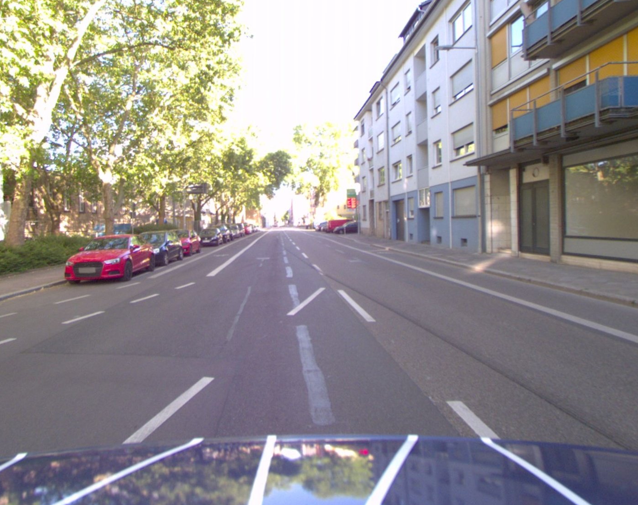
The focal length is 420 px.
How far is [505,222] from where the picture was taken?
17814mm

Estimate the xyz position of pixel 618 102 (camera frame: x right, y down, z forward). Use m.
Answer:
(6.37, -3.28, 9.65)

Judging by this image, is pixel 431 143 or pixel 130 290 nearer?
pixel 130 290

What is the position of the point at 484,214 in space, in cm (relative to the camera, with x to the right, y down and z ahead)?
(677, -164, 1829)

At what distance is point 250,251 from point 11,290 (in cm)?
1432

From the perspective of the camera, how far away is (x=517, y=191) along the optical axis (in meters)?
15.9

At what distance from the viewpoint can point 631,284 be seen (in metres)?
10.4

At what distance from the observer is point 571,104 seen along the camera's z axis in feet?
35.5

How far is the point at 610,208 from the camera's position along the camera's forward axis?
45.3 ft

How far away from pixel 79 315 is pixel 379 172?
3146cm

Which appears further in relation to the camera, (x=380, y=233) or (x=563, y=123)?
(x=380, y=233)

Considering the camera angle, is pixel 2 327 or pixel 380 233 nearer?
pixel 2 327

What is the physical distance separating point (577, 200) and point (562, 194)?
1.64 feet

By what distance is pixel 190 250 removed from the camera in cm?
2156

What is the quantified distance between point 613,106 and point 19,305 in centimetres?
1420

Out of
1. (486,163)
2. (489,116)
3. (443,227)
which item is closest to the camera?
(486,163)

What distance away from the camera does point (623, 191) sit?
545 inches

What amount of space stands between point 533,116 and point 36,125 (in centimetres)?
1625

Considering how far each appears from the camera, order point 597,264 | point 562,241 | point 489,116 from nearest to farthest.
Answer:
point 597,264, point 562,241, point 489,116

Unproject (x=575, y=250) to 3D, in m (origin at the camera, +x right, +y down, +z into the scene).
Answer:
(7.46, -0.12, 13.38)

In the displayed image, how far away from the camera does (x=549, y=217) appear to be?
1442 centimetres

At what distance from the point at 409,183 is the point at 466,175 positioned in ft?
27.7

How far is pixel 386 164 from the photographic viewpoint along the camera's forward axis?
1331 inches
